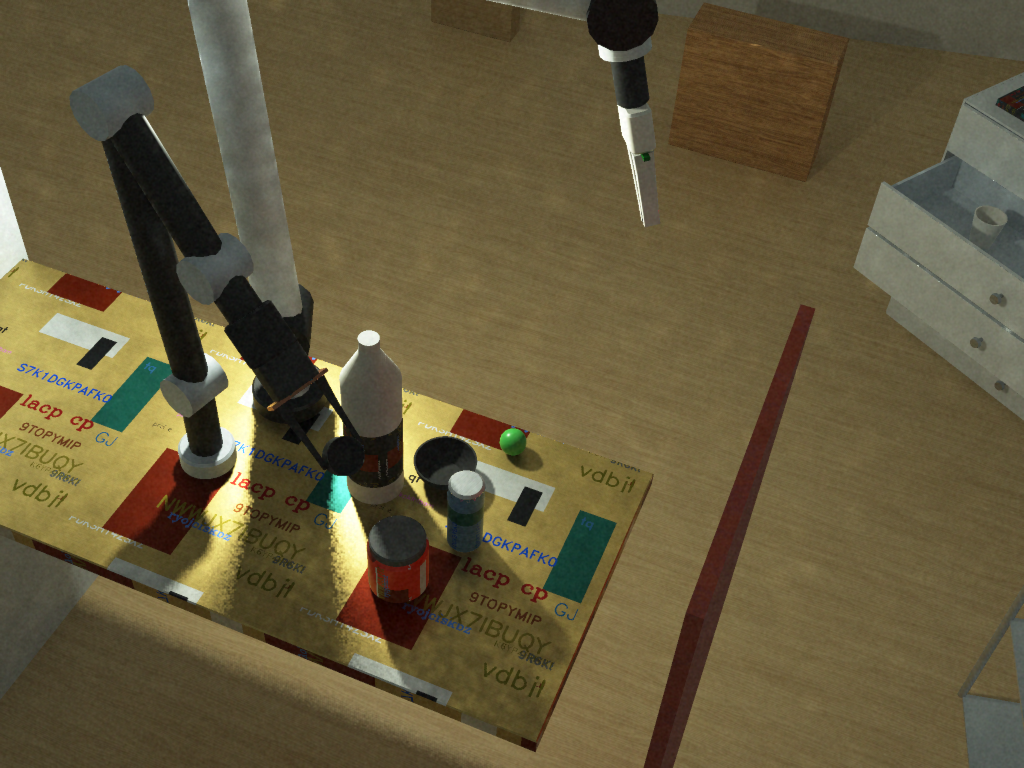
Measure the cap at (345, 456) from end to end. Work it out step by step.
Actual size ≈ 5.7 cm
Endpoints: (322, 456), (364, 456)
Apparent size = 364 - 322 = 42 px
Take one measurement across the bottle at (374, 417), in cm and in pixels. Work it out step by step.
Actual size ≈ 7.6 cm
Endpoints: (349, 418), (402, 416)
Apparent size = √((402 - 349)² + (418 - 416)²) = 53 px
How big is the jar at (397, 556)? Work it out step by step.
Actual size ≈ 12.4 cm
Endpoints: (397, 515), (397, 602)
Apparent size = 602 - 515 = 87 px
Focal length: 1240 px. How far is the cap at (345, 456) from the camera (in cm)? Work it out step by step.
Depth = focal length · actual size / apparent size = 1240 · 5.7 / 42 = 168.3 cm
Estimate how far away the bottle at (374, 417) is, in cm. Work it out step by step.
Depth = focal length · actual size / apparent size = 1240 · 7.6 / 53 = 177.8 cm
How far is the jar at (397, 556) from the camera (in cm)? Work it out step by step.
Depth = focal length · actual size / apparent size = 1240 · 12.4 / 87 = 176.7 cm
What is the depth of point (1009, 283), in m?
2.871
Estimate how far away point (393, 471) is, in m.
1.845
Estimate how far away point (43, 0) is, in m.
4.555
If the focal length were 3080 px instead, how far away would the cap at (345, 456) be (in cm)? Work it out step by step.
Depth = focal length · actual size / apparent size = 3080 · 5.7 / 42 = 418.0 cm
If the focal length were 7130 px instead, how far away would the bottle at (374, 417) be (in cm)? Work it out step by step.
Depth = focal length · actual size / apparent size = 7130 · 7.6 / 53 = 1022.4 cm
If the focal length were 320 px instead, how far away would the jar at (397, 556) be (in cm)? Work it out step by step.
Depth = focal length · actual size / apparent size = 320 · 12.4 / 87 = 45.6 cm
